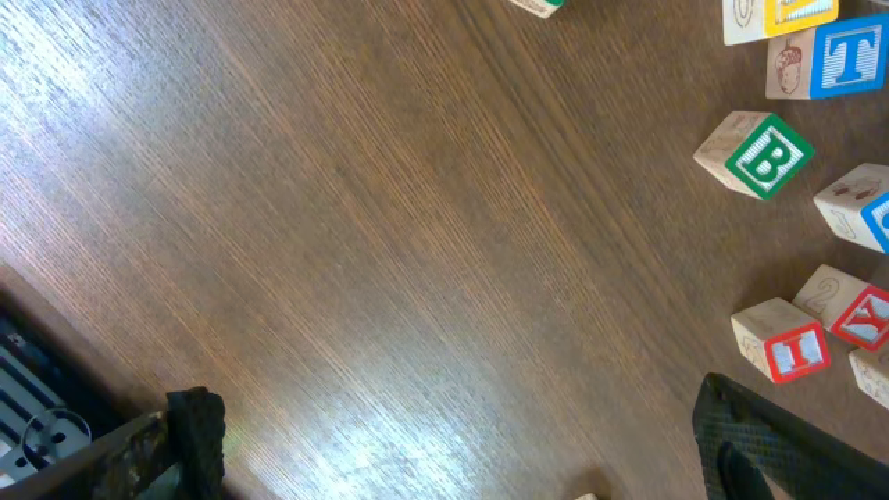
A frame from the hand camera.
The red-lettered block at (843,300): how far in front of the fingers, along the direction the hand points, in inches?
5.2

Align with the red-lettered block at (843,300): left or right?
right

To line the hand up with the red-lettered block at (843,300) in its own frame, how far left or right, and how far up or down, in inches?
right 8.3 and down 2.2

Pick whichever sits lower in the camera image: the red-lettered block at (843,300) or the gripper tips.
the gripper tips

